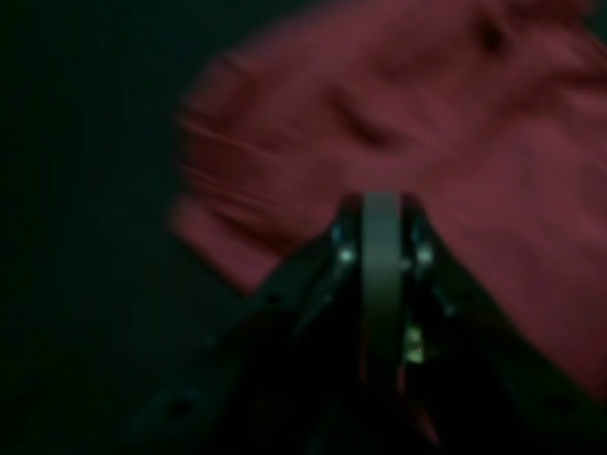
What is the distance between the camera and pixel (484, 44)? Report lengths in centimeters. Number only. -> 23.1
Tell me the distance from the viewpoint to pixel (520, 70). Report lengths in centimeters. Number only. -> 22.5
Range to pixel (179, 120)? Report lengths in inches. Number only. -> 9.6
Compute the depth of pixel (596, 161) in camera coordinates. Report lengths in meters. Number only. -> 0.208
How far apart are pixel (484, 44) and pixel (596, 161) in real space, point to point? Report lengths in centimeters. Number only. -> 8.0
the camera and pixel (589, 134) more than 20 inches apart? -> No.
